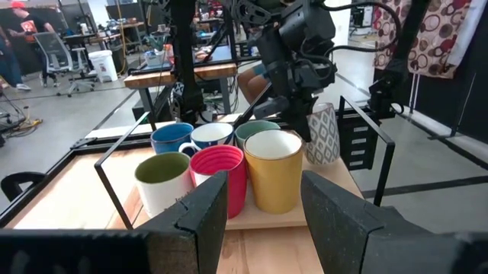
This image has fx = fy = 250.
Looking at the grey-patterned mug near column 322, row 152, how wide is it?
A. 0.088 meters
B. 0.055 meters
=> B
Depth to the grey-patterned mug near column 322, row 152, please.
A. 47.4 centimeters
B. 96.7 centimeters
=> A
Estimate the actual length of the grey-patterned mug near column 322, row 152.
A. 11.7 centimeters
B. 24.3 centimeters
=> A
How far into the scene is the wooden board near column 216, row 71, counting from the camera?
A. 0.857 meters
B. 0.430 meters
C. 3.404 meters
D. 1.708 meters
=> D
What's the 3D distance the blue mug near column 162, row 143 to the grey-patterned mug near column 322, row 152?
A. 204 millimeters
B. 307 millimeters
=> B
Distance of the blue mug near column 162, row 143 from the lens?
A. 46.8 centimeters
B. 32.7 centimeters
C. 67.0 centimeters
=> A
